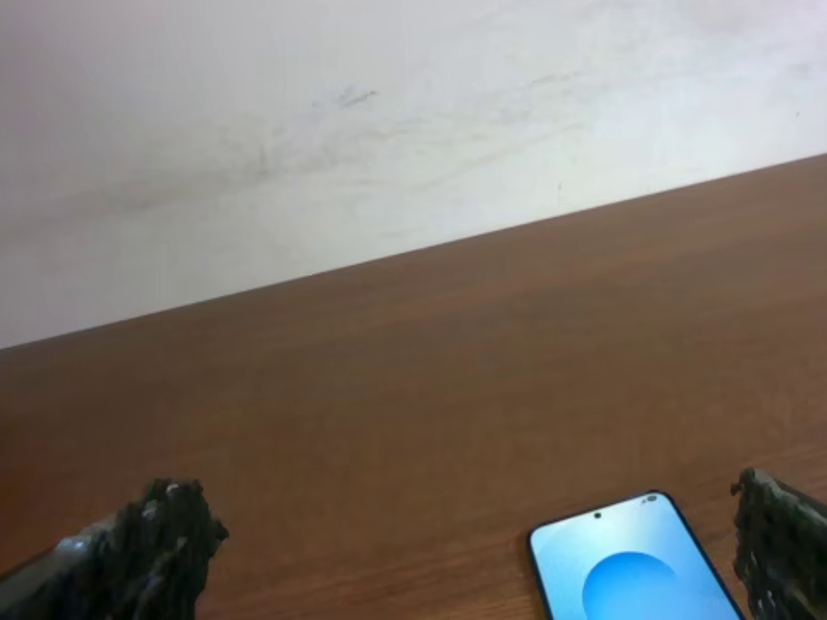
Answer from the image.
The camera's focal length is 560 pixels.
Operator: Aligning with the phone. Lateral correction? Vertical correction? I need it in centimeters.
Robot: Right by 6.6 cm, then down by 14.4 cm
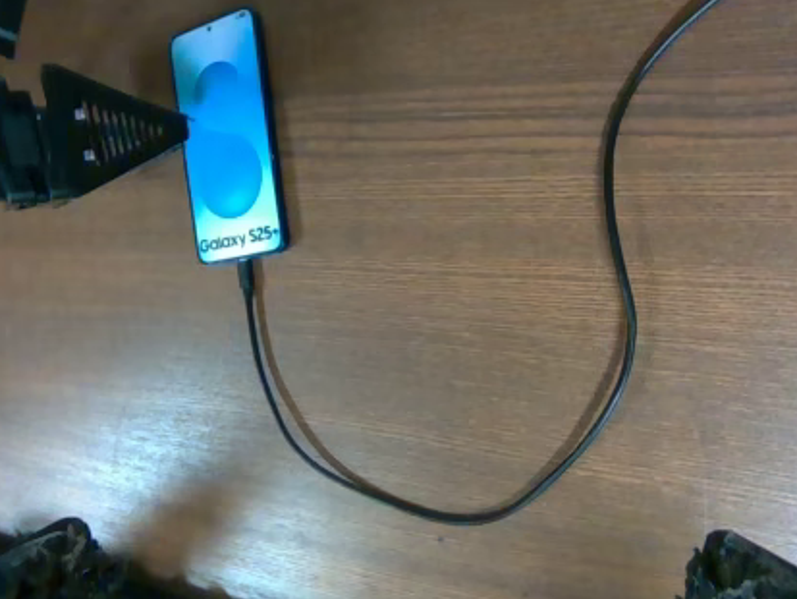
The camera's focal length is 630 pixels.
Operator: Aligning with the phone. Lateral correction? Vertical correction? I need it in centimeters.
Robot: Left by 12.1 cm, then up by 3.4 cm
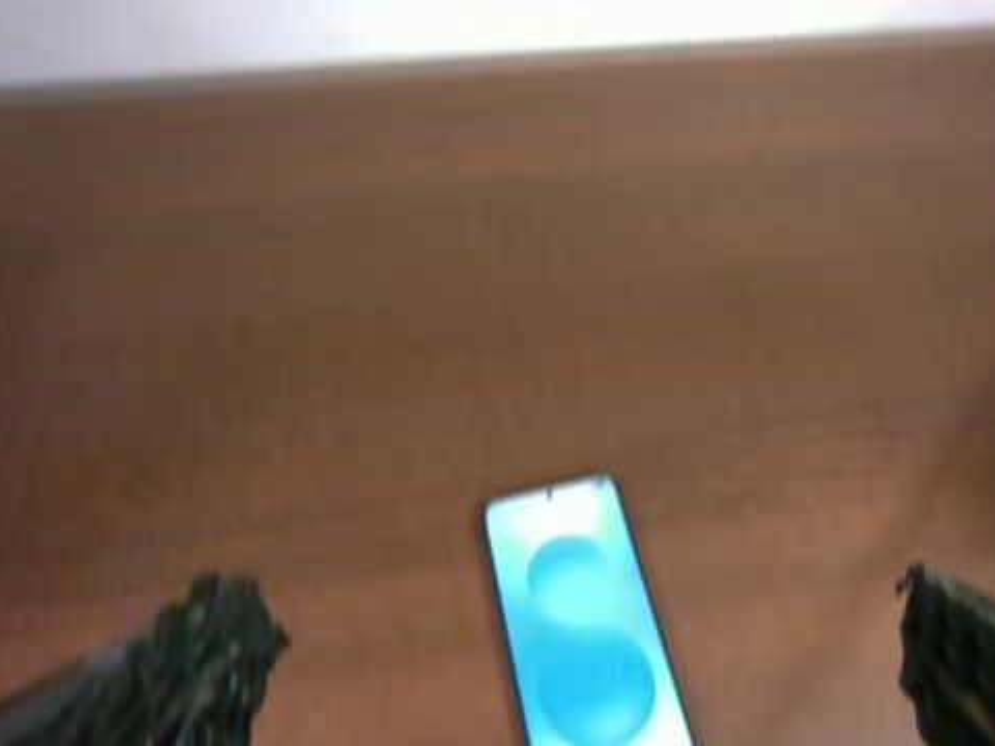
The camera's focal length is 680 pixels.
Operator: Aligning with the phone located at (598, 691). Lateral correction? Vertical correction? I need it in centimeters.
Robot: Right by 0.3 cm, then down by 20.3 cm
